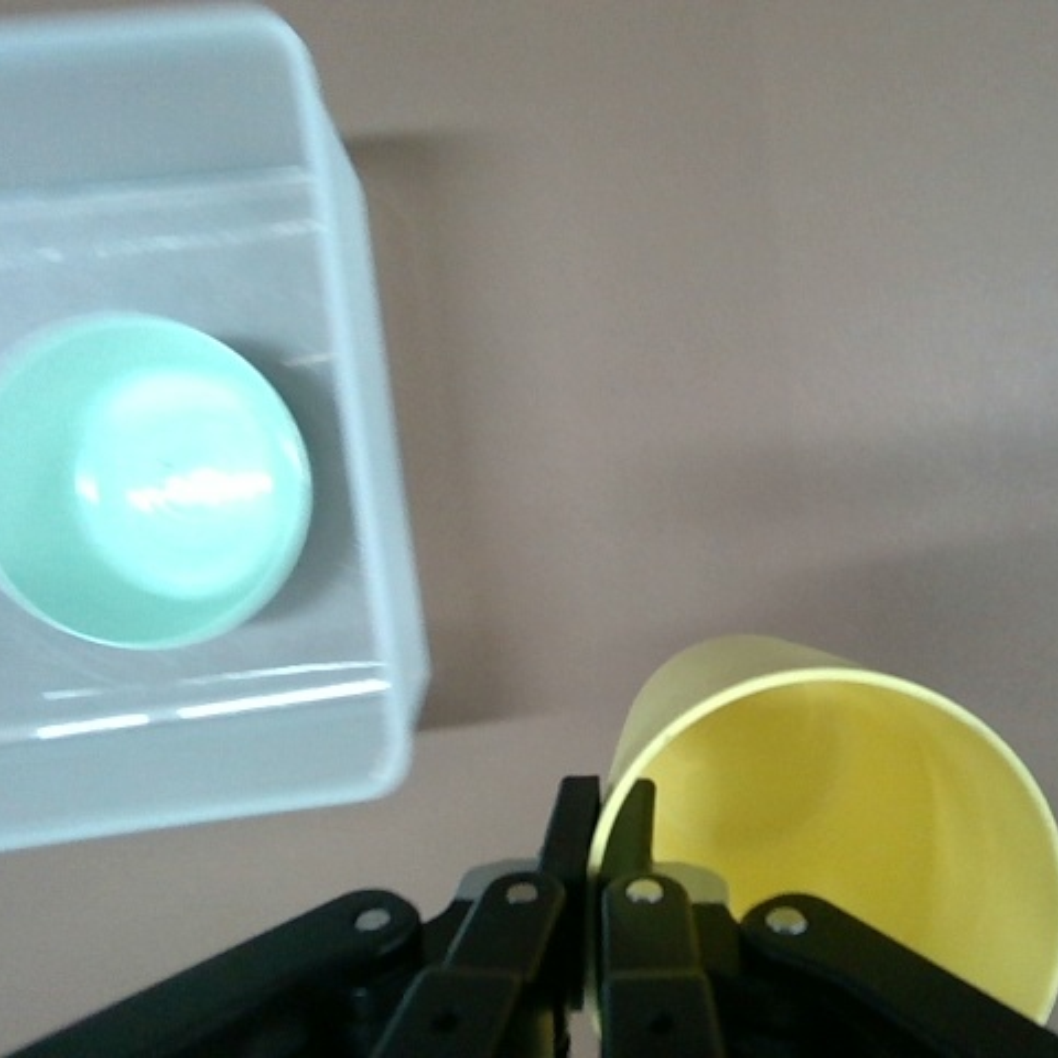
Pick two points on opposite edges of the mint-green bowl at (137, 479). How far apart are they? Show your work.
Real size ≈ 12.5 cm
Edges: (135, 316), (135, 646)
Apparent size = 646 - 316 = 330 px
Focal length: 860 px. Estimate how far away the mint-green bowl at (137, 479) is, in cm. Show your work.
Distance from the camera = focal length · real size / apparent size = 860 · 12.5 / 330 = 32.6 cm
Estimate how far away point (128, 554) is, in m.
0.354
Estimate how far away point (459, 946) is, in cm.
10.3
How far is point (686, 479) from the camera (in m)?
0.372
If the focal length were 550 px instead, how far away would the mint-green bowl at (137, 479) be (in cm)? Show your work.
Distance from the camera = focal length · real size / apparent size = 550 · 12.5 / 330 = 20.8 cm
